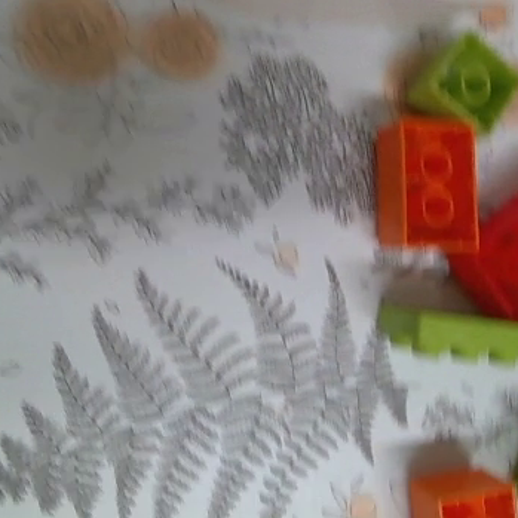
what's the in-plane offset to the green brick @ <468, 82> from the tool tip's line
Answer: right: 90 mm and up: 5 mm
Does the orange brick @ <426, 183> lie closer than 200 mm to the tips of the claw?
Answer: yes
How far forward until the jaws are level with the green brick @ <468, 82>?
Answer: about 155 mm
